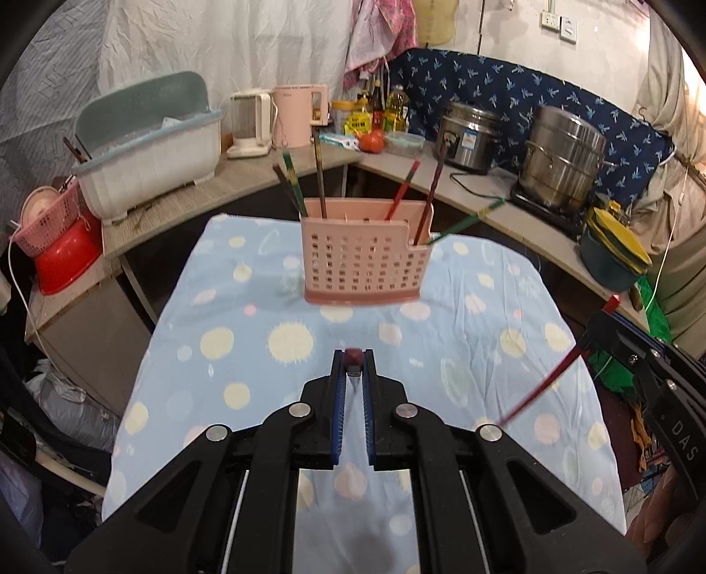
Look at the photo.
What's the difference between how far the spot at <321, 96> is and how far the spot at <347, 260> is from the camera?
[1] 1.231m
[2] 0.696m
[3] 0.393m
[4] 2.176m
[3] 0.393m
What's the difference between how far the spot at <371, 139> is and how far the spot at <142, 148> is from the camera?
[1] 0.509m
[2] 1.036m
[1] 0.509m
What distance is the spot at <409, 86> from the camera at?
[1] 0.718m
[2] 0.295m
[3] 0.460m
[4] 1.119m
[4] 1.119m
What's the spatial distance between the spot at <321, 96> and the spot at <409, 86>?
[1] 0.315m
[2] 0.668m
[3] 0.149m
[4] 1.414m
[2] 0.668m
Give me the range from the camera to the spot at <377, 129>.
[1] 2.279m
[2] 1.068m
[2] 1.068m
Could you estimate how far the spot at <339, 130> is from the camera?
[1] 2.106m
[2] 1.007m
[2] 1.007m
